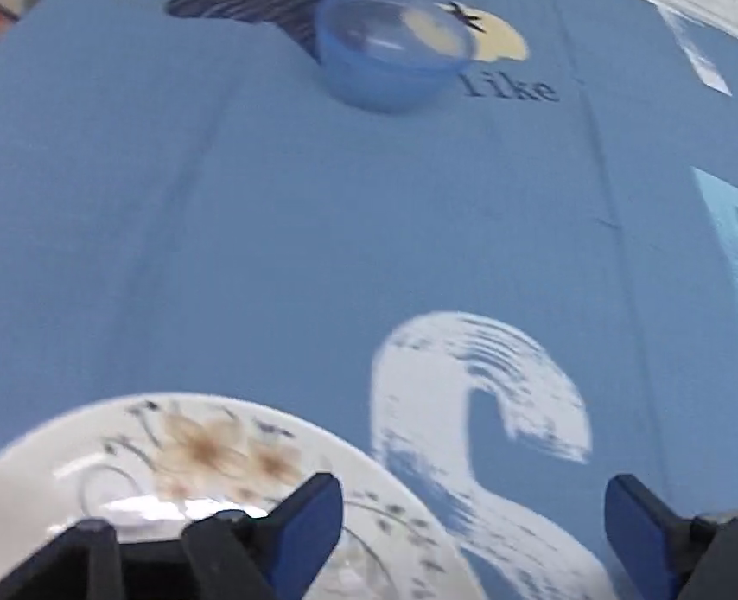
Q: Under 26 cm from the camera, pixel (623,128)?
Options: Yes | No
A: No
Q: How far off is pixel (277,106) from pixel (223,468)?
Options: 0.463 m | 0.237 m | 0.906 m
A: 0.237 m
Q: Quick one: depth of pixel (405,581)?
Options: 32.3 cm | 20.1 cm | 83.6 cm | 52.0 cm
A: 20.1 cm
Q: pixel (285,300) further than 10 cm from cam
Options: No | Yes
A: Yes
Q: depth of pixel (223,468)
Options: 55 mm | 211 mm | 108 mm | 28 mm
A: 211 mm
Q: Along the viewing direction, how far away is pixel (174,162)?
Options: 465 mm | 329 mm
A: 329 mm
